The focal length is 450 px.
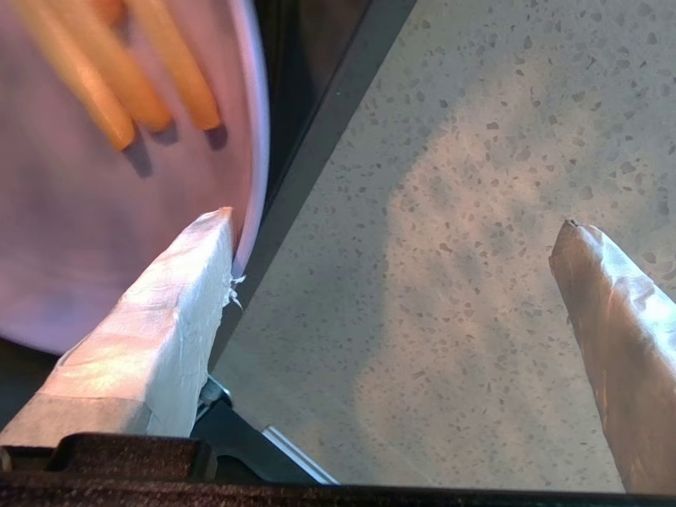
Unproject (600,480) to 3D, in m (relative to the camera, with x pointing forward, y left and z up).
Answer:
(0.208, -0.125, -0.108)

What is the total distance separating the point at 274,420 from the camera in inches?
11.49

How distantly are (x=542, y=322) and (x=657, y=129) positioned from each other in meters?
0.085

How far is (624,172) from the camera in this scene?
14.8 centimetres

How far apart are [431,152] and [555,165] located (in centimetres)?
4.6

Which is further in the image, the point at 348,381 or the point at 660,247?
the point at 348,381

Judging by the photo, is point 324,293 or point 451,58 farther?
point 324,293

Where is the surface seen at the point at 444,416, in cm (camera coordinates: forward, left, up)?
(23.1, -5.5, -8.4)

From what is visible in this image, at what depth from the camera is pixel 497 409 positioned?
215mm

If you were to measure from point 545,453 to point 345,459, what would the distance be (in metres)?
0.121

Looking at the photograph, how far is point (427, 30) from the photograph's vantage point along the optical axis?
0.158m

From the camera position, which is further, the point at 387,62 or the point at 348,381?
the point at 348,381

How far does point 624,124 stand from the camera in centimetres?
14.2

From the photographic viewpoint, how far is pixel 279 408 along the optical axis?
28.4 centimetres

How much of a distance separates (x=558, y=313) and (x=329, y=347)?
118 mm

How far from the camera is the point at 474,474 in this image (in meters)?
0.241

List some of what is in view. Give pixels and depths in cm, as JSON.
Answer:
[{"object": "speckled counter", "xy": [465, 177], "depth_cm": 17.5}]

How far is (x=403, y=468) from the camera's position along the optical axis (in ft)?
0.861
